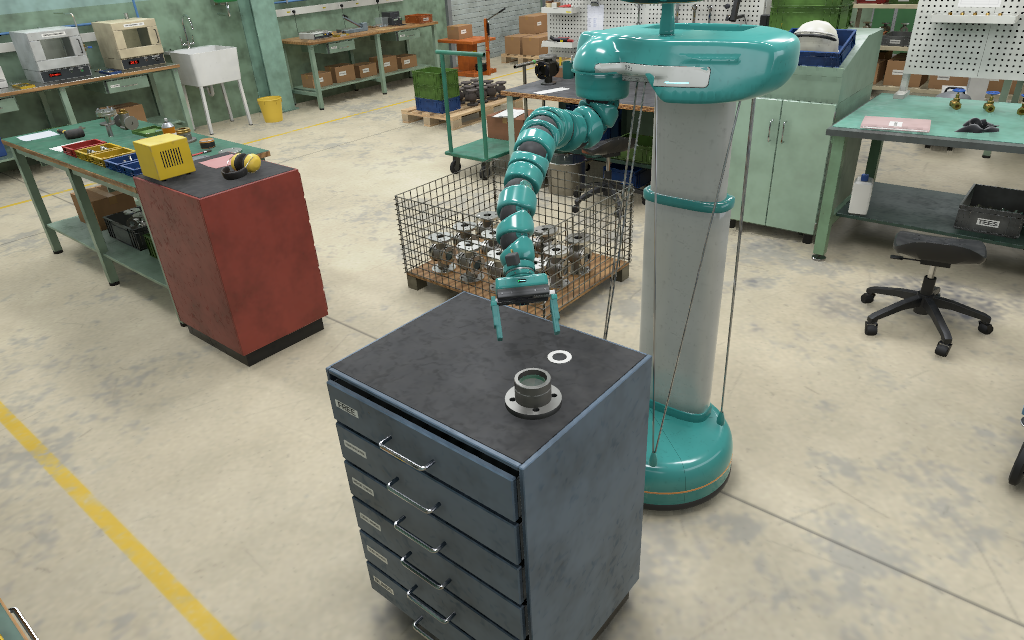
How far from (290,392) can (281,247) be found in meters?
0.697

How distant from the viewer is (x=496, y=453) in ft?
4.434

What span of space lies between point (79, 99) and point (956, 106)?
779.8cm

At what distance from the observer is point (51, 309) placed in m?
3.981

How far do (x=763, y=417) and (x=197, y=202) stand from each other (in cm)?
252.7

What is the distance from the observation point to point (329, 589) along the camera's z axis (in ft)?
7.009

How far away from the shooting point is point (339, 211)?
17.118ft

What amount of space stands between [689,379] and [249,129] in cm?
697.7

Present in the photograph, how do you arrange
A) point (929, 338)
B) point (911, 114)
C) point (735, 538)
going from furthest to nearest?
point (911, 114), point (929, 338), point (735, 538)

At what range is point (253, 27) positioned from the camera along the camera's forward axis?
8.270 meters

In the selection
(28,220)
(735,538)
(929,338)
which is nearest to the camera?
(735,538)

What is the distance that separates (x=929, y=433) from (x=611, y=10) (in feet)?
12.817

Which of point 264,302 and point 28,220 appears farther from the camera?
point 28,220

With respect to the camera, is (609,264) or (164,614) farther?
(609,264)

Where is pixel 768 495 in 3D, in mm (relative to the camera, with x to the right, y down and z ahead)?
(902, 617, 2393)

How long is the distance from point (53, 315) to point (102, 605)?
242.3 cm

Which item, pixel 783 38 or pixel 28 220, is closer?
pixel 783 38

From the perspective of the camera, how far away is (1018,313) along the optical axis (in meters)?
3.386

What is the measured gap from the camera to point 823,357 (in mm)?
3133

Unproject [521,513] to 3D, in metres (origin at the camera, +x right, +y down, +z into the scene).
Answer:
(0.019, 0.395, 1.387)

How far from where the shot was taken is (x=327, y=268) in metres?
4.294

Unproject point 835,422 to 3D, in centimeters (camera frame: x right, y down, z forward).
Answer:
(129.5, 41.0, 272.2)

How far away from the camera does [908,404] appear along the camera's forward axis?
279.9 centimetres
